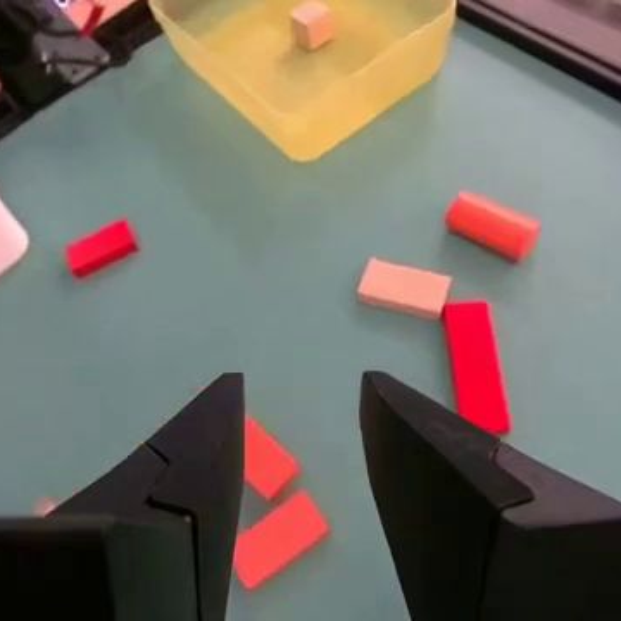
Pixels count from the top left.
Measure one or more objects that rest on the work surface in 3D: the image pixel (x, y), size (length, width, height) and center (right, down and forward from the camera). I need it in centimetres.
1. orange cylinder block: [482, 219]; [6.3, 2.7, 2.6]; [13.2, -5.9, 42.4] cm

